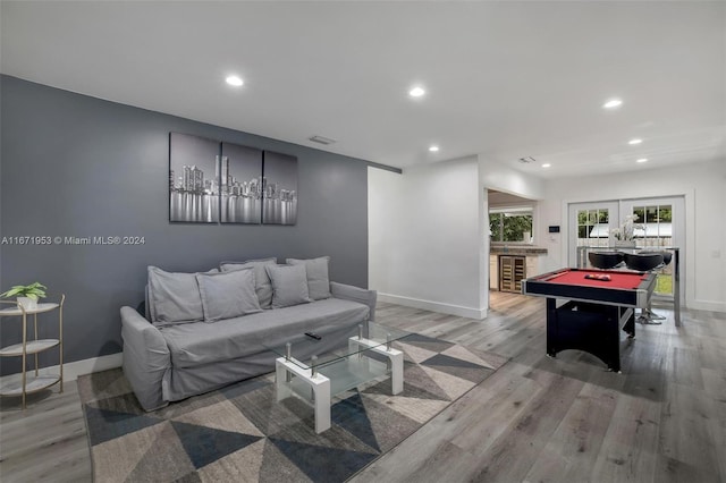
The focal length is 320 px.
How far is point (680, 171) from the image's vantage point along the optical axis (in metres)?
5.62

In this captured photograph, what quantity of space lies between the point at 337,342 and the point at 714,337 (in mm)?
4675

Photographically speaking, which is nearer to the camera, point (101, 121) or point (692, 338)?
point (101, 121)

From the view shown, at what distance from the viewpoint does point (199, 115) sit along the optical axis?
3.43 metres

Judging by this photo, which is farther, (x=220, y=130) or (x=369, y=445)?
(x=220, y=130)

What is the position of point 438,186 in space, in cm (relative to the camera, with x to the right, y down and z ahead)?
(127, -92, 541)

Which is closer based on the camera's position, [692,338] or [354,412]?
[354,412]

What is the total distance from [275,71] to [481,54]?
1569 mm

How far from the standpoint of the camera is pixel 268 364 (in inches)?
117

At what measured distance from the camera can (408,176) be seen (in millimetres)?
5883

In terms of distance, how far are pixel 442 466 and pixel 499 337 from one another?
263cm

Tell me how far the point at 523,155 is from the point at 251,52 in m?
4.28

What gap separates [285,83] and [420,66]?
1.14m

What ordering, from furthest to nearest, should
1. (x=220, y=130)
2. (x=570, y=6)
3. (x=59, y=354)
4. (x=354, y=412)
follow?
(x=220, y=130)
(x=59, y=354)
(x=354, y=412)
(x=570, y=6)

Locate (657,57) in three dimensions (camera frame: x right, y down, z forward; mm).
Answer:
(2127, -1332, 2328)

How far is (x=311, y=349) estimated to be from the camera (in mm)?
2822

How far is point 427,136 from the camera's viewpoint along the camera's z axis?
162 inches

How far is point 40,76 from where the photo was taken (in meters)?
2.61

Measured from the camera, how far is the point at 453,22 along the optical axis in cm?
197

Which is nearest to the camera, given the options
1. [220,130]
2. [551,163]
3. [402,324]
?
[220,130]

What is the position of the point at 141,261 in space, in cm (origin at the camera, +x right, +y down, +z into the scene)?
(-223, 20, 324)

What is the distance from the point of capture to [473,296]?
499cm

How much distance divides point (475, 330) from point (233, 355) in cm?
313
